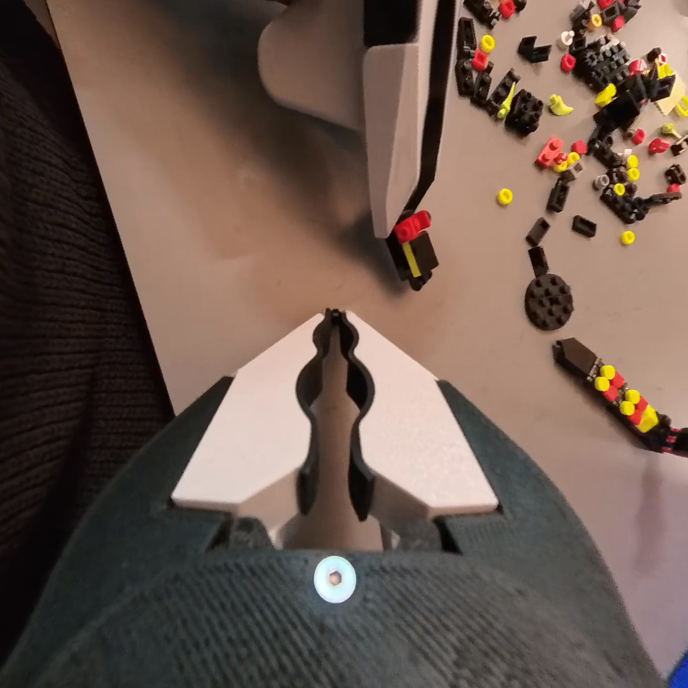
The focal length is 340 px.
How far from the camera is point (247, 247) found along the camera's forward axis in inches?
5.79

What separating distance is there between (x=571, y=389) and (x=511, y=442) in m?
0.156

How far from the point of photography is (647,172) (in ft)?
0.754

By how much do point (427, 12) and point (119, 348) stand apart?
0.501 feet

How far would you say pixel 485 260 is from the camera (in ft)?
0.612

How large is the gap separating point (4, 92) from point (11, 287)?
0.264 feet

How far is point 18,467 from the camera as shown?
9.7 centimetres

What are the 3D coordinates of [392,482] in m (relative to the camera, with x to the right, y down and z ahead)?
(0.010, 0.027, 0.068)

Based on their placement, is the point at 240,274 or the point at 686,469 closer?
the point at 240,274

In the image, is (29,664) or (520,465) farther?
(520,465)

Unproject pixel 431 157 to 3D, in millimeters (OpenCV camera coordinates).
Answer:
(36, -77, 142)

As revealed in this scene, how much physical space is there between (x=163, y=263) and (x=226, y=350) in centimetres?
4.3

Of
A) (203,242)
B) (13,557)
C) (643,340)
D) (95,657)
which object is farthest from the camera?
(643,340)

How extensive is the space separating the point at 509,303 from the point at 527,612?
0.551 feet

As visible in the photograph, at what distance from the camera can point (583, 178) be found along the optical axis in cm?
21.2

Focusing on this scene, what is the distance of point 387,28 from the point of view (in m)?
0.091

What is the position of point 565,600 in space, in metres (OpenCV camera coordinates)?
(0.033, 0.038, 0.052)

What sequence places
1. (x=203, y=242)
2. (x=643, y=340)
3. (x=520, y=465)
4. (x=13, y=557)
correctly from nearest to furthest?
1. (x=520, y=465)
2. (x=13, y=557)
3. (x=203, y=242)
4. (x=643, y=340)

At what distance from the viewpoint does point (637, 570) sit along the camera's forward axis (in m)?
0.211

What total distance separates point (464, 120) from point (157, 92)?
150mm

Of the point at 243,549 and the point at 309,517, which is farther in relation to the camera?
the point at 309,517

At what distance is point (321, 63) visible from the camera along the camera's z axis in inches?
4.34

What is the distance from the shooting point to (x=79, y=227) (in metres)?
0.127
